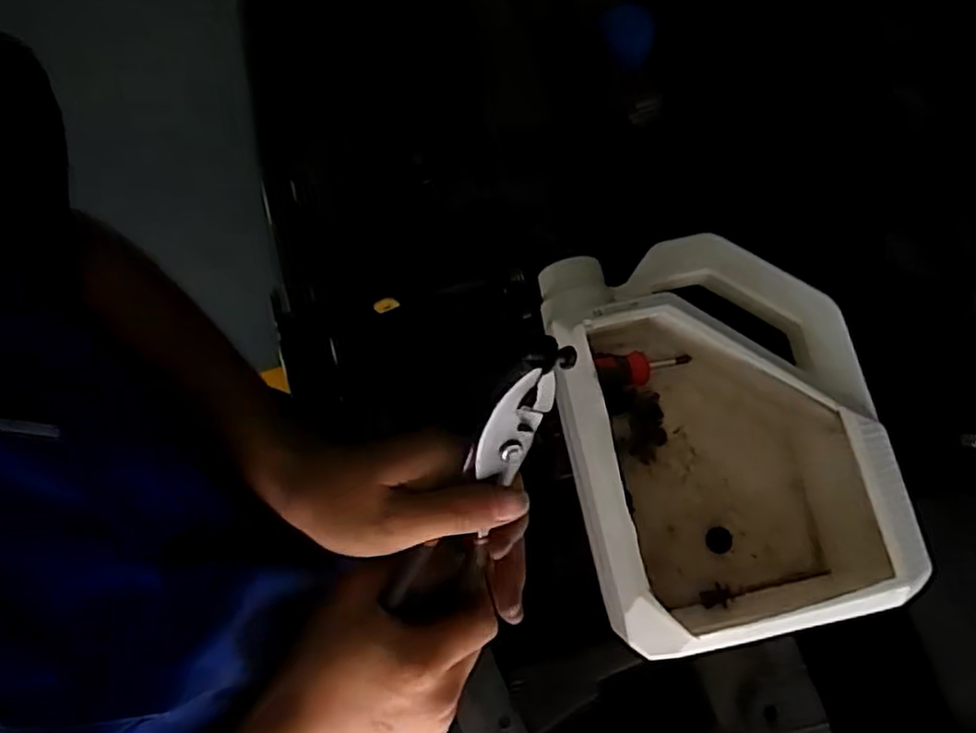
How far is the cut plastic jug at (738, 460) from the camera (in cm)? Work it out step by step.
Endpoints: (685, 237), (779, 635)
Physical size ≈ 29.1 cm
Size in the image = sqrt((779 - 685)^2 + (635 - 237)^2) = 409 px
Focal length ≈ 720 px
Distance from the camera = focal length * physical size / size in the image = 720 * 29.1 / 409 = 51.2 cm
